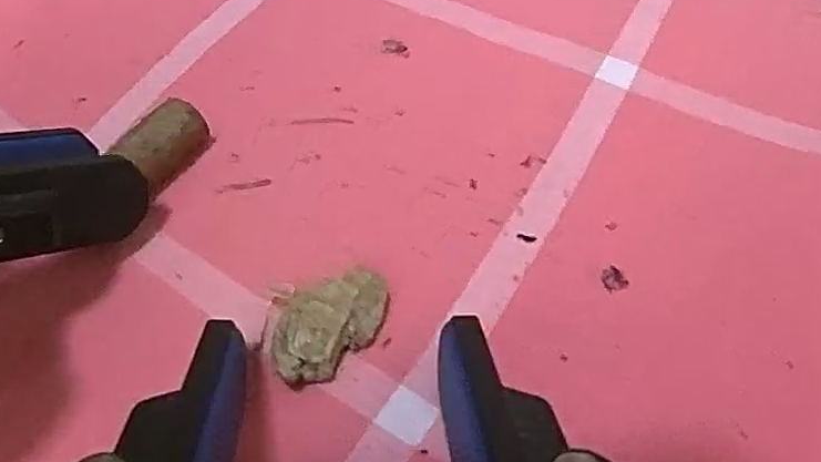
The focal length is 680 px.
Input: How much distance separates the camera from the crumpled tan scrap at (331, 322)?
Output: Looks like 126 mm.
